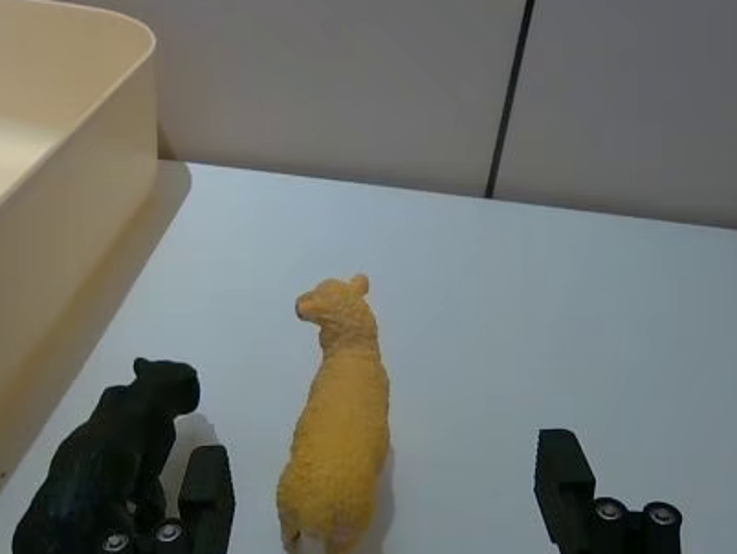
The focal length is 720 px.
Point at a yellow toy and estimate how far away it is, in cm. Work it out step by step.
Pixel: (336, 417)
Opposite edges: (291, 440), (388, 449)
Apparent span = sqrt((388 - 291)^2 + (449 - 440)^2) = 97 px
Physical span ≈ 2.8 cm
Depth = focal length * physical span / apparent span = 720 * 2.8 / 97 = 20.8 cm
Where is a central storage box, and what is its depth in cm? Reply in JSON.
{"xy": [2, 360], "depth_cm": 24.2}
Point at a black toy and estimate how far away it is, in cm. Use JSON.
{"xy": [96, 499], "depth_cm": 18.6}
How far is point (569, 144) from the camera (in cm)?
37.6
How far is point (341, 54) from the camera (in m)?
0.359
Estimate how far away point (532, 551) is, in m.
0.242
